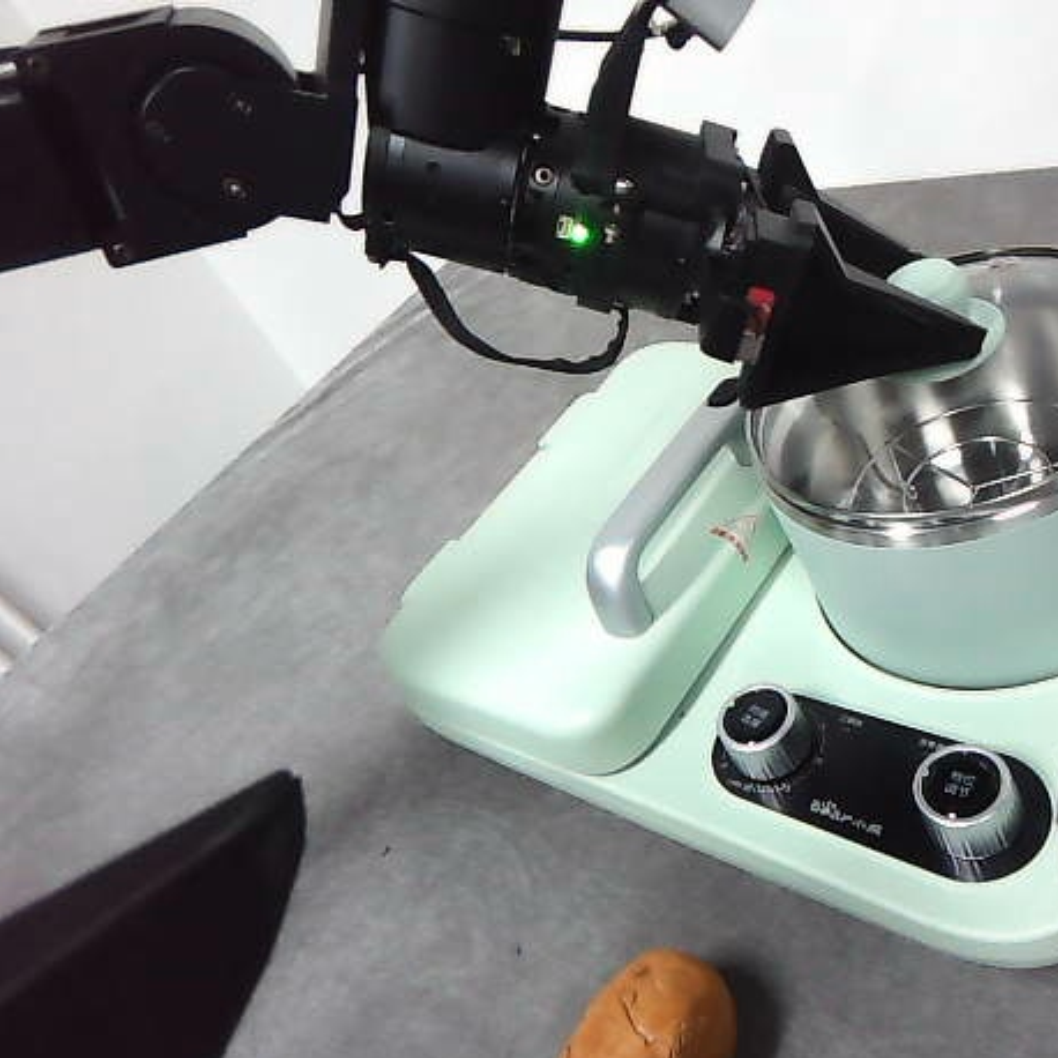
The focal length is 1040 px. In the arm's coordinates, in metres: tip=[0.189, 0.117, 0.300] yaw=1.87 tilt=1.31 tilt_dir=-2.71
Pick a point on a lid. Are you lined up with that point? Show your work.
Lid: pixel (911, 460)
Spot straight below the gripper: below the image
Offset right in the image ≈ 0.029 m
Offset up in the image ≈ 0.282 m
Image right, in the arm's axes = (cos(yaw), sin(yaw)) = (cos(1.87), sin(1.87)) = (-0.295, 0.956)
Image up, in the arm's axes = (-sin(yaw), cos(yaw)) = (-0.956, -0.295)
Move = offset right · image right + offset up · image up = 0.029 · (-0.295, 0.956) + 0.282 · (-0.956, -0.295) = (-0.278, -0.055) m
Target = tip + move = (0.189, 0.117) + (-0.278, -0.055) = (-0.089, 0.062) m
Length of the move = √((-0.278)² + (-0.055)²) = 0.283 m
Lined up (within 0.02 m)? 0.283 ≥ 0.02, so no
